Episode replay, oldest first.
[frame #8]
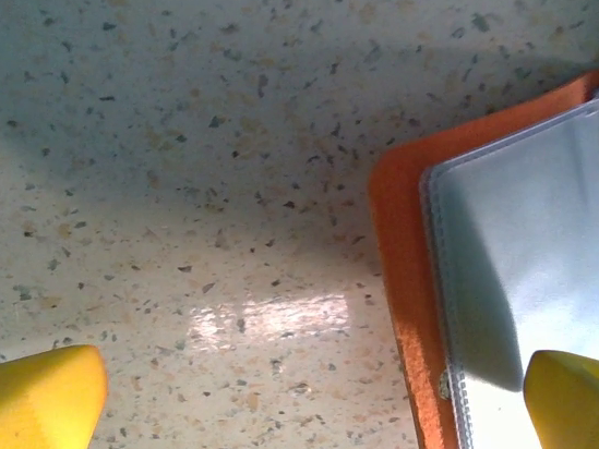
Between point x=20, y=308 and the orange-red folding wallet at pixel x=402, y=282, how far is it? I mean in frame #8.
About 9.3 cm.
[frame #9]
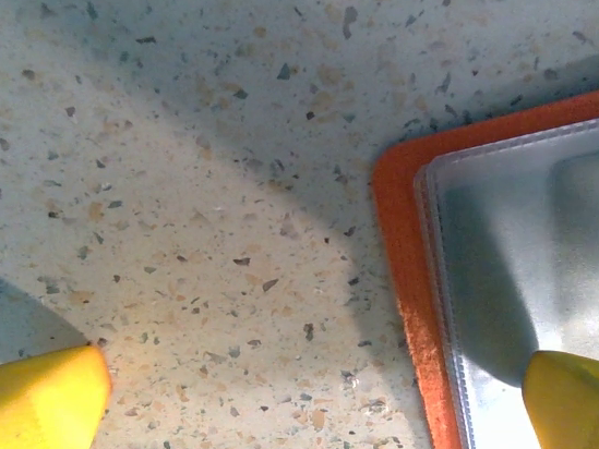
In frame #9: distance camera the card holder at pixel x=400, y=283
About 8.8 cm.
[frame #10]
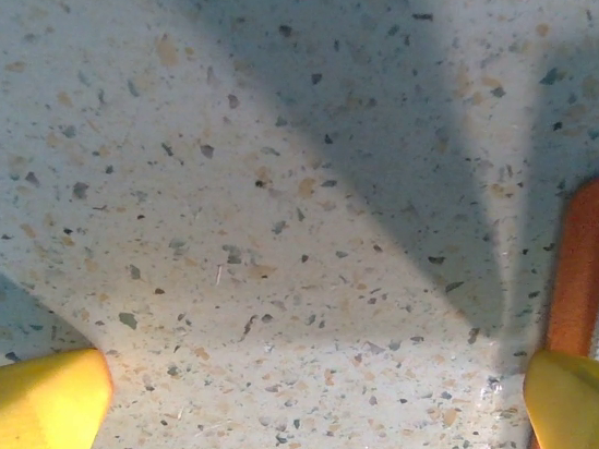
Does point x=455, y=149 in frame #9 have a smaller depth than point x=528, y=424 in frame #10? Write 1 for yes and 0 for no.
1
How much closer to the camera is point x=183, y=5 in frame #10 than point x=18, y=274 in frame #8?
4.0 cm.
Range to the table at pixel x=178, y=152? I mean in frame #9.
About 7.8 cm.
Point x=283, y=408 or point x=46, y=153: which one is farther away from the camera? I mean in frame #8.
Point x=283, y=408.
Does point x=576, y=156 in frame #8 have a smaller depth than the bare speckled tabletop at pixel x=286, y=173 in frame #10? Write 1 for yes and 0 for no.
0
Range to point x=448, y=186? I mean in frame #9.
About 8.1 cm.
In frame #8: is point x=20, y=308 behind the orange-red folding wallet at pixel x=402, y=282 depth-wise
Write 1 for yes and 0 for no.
1
